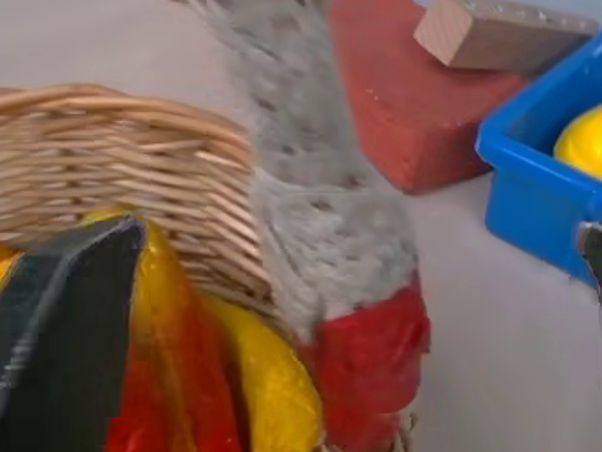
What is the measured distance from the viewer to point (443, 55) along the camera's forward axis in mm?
396

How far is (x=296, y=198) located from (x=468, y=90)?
0.33m

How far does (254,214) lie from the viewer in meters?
0.09

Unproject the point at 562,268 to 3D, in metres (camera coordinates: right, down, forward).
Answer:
(0.128, 0.021, 0.340)

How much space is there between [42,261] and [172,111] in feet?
0.49

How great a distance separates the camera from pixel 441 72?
0.41 metres

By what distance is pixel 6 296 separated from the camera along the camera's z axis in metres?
0.07

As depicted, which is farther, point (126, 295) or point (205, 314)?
point (205, 314)

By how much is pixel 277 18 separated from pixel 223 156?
151 millimetres

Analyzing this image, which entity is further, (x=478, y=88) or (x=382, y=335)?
(x=478, y=88)

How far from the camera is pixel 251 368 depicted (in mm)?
226

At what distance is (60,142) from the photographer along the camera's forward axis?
23.0cm

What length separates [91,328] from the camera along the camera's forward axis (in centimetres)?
8.2

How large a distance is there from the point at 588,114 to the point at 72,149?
0.27 metres

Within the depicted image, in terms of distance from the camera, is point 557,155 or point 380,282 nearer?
point 380,282

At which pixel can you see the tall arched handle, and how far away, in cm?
(282, 146), 8.1 cm

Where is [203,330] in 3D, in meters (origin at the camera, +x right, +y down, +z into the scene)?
(-0.031, 0.033, 0.224)

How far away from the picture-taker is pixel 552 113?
1.252 feet
